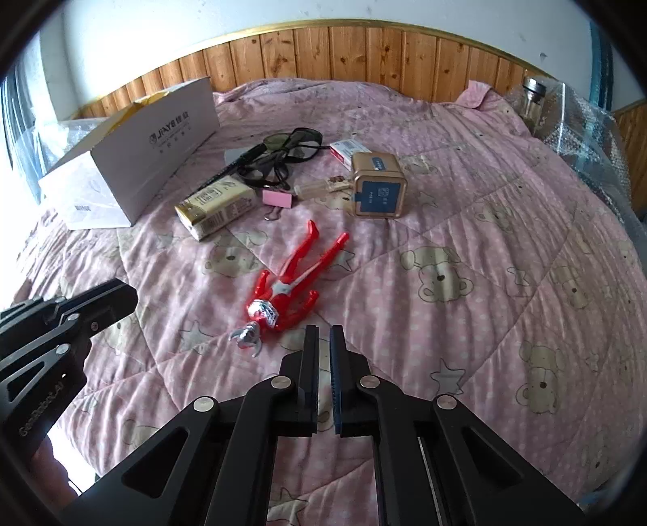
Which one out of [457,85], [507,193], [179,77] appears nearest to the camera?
[507,193]

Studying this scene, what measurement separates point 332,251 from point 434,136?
34.0 centimetres

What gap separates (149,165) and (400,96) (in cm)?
58.1

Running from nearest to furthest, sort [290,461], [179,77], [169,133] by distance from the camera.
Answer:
[290,461] → [169,133] → [179,77]

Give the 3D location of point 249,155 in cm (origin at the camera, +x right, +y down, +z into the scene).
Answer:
(-8.9, -13.9, 27.9)

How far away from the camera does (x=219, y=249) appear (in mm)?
216

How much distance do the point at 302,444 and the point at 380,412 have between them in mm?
85

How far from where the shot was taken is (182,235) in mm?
233

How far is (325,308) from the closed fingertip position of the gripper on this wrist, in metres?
0.048

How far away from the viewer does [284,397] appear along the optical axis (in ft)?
0.234

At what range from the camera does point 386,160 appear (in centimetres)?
21.9

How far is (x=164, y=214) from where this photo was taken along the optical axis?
0.256 metres

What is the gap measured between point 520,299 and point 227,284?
0.251 metres

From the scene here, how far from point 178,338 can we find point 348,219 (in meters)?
0.181

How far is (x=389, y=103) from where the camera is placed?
47.0 centimetres

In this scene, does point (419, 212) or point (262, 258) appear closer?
point (262, 258)

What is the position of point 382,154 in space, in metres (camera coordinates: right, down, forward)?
(0.062, -0.114, 0.228)

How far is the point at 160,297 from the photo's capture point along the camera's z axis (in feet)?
0.607

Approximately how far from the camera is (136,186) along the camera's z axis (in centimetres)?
25.4

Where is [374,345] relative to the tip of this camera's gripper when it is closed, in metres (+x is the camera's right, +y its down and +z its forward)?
(0.034, 0.014, 0.026)

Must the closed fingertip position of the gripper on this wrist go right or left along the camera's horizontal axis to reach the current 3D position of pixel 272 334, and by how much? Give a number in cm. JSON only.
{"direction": "left", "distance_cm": 3.4}

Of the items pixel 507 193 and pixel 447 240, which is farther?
pixel 507 193

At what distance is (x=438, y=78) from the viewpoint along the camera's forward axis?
1.521ft

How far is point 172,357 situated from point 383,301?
0.529ft

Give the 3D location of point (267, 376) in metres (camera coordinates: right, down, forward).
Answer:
(-0.034, 0.068, 0.144)

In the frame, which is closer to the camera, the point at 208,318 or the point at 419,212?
the point at 208,318

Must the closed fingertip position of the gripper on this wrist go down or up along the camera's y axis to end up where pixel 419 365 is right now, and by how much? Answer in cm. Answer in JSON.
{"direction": "down", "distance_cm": 2.6}
